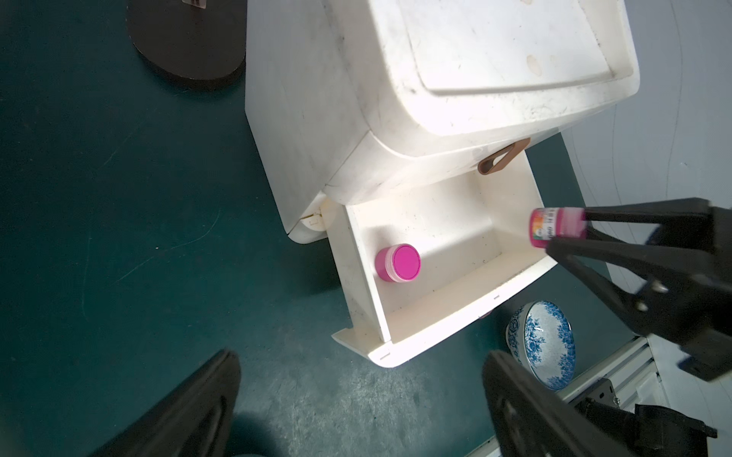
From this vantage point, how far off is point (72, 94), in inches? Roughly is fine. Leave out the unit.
10
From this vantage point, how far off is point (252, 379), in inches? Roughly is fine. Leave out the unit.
10
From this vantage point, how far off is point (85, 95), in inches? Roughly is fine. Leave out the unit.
10
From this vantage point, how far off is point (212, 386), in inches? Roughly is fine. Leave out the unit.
3
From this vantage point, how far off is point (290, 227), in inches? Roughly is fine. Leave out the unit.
11
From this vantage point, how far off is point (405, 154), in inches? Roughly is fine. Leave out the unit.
5
